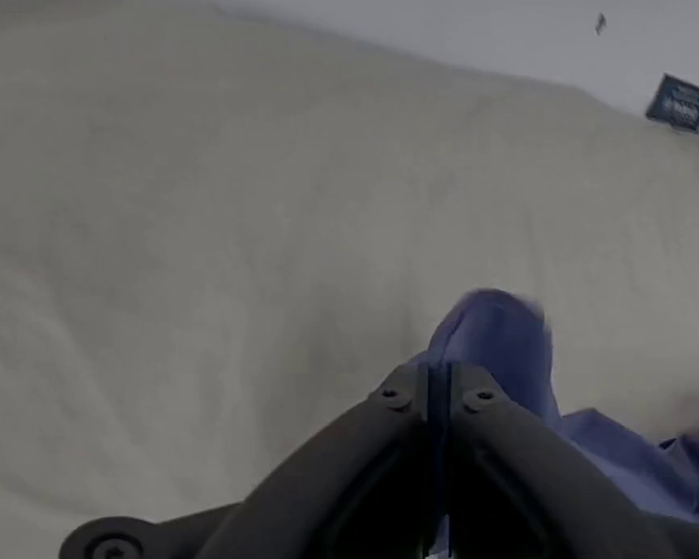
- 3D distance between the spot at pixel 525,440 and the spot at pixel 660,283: 57 cm
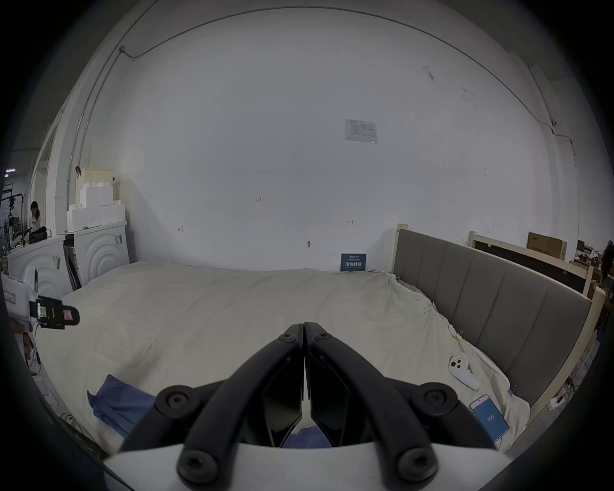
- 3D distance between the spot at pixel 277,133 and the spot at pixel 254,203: 50 cm
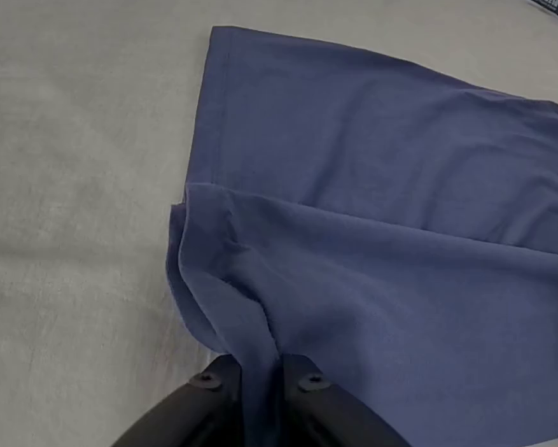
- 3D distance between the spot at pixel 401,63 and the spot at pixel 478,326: 25 cm
